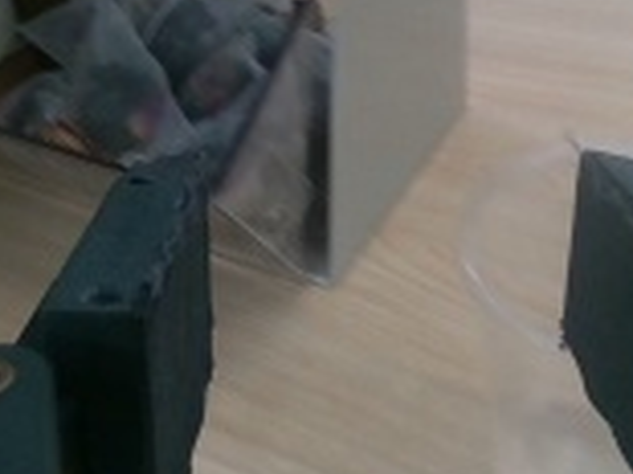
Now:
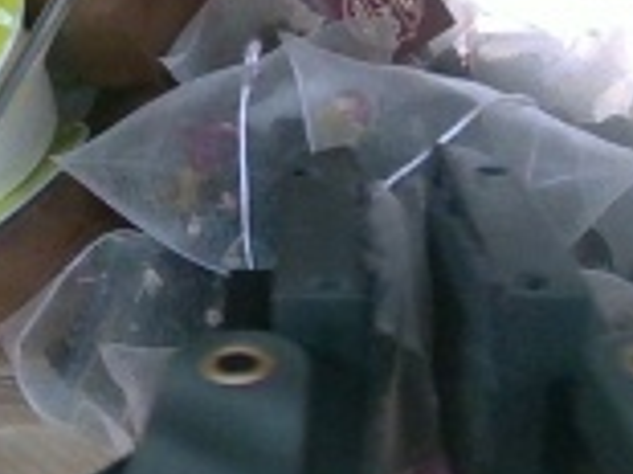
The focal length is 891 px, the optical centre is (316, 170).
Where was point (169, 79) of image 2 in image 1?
out of view
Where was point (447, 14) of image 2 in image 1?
out of view
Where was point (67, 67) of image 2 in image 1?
out of view
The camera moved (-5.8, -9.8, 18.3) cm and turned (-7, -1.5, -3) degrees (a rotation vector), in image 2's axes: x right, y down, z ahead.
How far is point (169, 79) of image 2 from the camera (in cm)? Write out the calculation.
Match in image 1: out of view, so can't triangulate
Depth ≈ 16.1 cm
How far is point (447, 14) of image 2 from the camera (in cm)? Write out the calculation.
Match in image 1: out of view, so can't triangulate
Depth ≈ 16.5 cm
